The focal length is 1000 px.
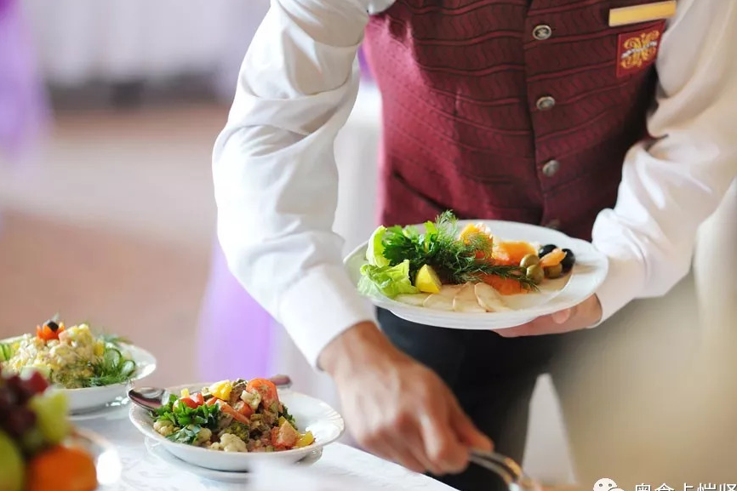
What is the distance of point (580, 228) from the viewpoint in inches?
61.6

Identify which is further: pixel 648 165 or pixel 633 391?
pixel 633 391

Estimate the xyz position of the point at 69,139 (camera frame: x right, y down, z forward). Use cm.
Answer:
(-161, -57, 543)

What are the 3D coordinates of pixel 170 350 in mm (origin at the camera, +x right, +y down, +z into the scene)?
(-651, 344, 3306)

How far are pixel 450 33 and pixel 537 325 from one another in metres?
0.40

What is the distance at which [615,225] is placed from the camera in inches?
56.0

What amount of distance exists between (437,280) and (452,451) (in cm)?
37

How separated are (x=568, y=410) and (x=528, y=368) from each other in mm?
187

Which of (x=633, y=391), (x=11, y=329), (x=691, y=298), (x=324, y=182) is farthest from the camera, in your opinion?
(x=11, y=329)

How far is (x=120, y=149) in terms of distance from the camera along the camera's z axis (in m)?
5.37

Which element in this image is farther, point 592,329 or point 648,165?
point 592,329

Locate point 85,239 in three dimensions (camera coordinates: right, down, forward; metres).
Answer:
(-1.16, -0.02, 4.14)

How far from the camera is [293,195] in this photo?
1131mm

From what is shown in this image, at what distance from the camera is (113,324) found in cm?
342

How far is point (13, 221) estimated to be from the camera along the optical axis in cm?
425

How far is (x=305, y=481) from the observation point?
77cm

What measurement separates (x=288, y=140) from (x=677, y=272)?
616mm

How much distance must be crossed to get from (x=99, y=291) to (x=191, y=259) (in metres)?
0.51

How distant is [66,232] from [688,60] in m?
3.26

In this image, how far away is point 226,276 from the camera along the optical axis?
2.38 metres

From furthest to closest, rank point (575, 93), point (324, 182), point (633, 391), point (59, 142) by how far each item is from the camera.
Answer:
1. point (59, 142)
2. point (633, 391)
3. point (575, 93)
4. point (324, 182)

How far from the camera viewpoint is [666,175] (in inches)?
55.7

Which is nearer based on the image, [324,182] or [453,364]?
[324,182]
